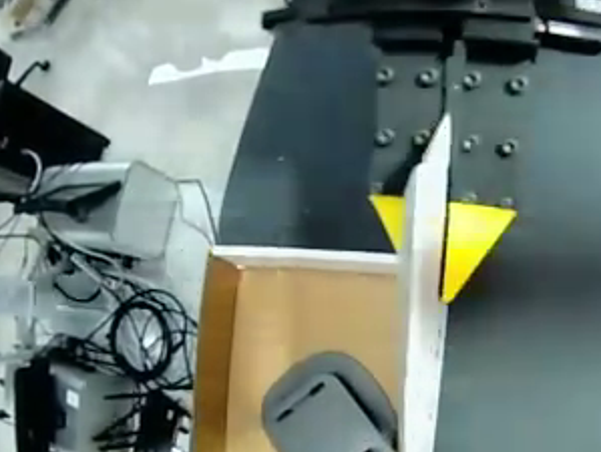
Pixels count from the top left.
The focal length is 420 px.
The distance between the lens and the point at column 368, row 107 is 30 centimetres.
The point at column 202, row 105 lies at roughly 138 centimetres from the camera.
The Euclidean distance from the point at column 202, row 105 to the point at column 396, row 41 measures 136 centimetres.
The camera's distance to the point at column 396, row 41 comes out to 13 centimetres.
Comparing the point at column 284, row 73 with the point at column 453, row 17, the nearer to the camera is the point at column 453, row 17.
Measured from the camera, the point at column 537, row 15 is 10 centimetres away.
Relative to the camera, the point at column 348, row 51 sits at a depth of 33 centimetres.
